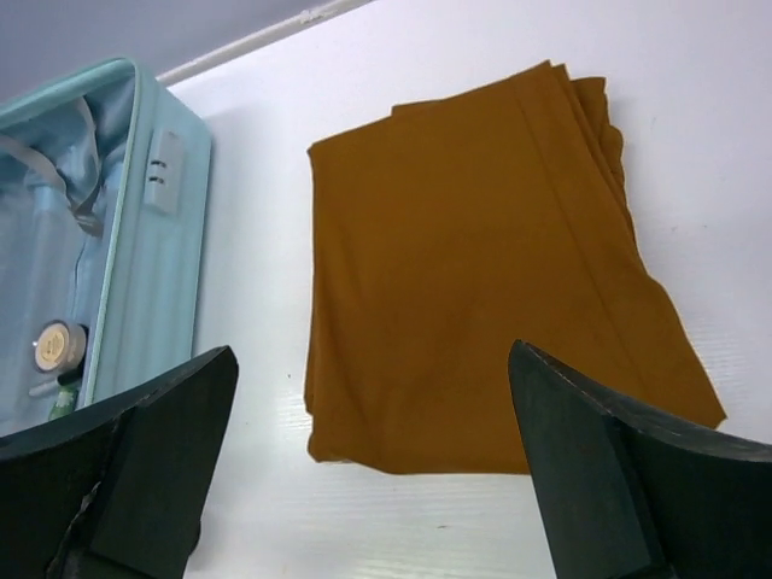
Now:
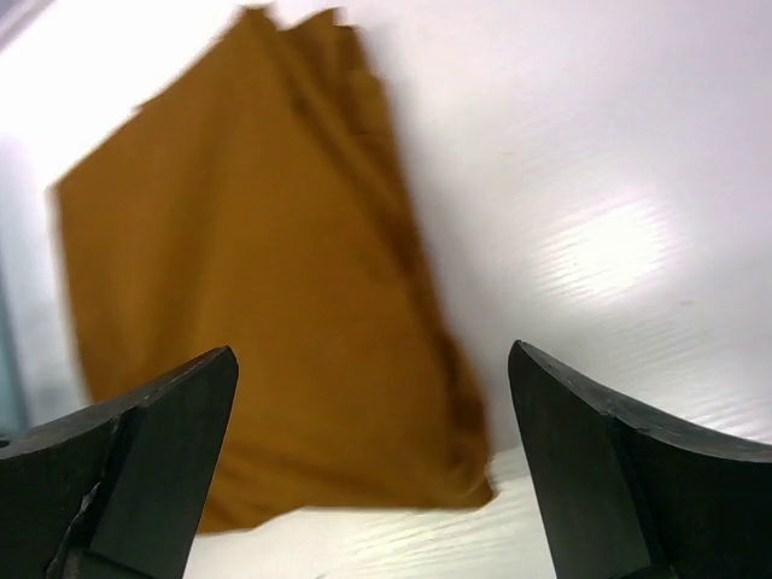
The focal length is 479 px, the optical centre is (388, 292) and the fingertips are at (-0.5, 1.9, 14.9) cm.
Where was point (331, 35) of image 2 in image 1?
[597, 96]
